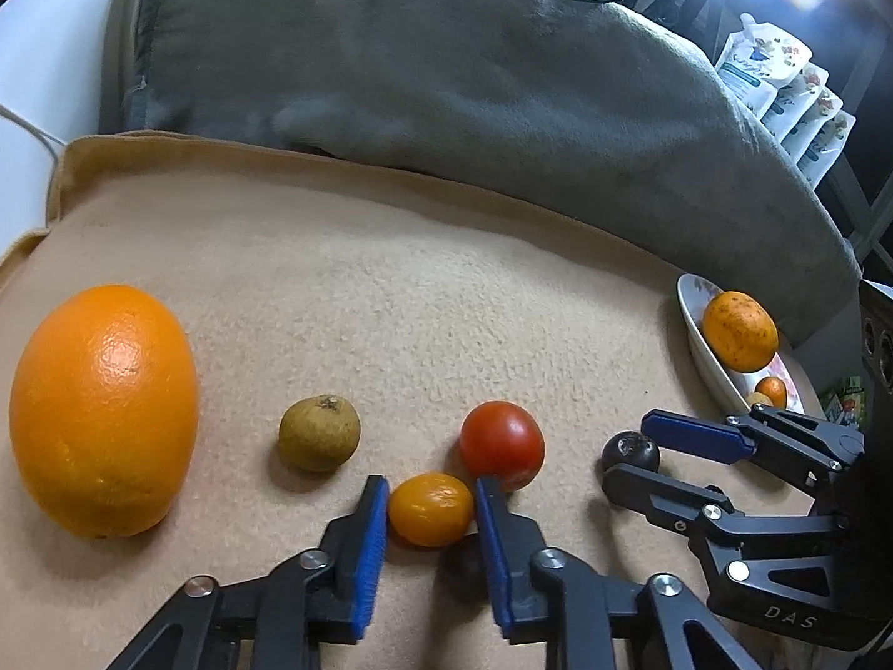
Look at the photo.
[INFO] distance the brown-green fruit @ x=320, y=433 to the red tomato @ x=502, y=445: 6 cm
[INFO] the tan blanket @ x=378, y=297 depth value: 17 cm
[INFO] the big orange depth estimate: 6 cm
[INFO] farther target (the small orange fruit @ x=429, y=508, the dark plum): the dark plum
